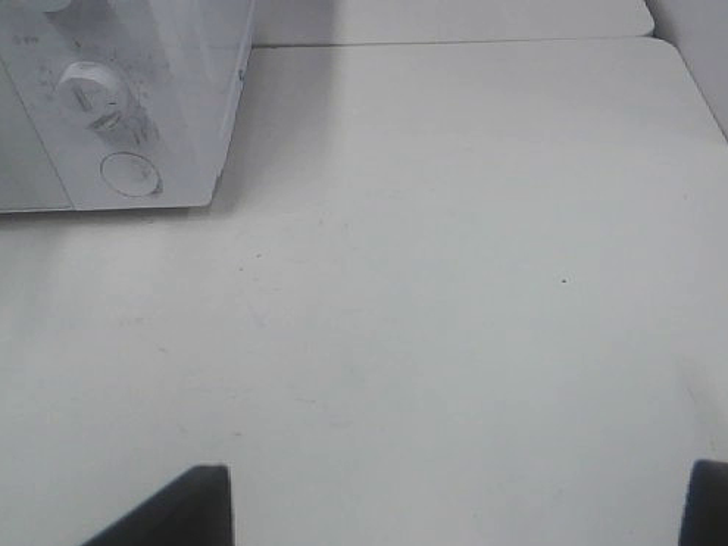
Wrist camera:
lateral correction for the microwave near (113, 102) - left: 194 millimetres
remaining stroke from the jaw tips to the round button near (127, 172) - 390 millimetres
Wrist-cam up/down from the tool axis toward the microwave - up
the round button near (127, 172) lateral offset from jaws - left: 209 millimetres
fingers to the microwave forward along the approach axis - 352 millimetres
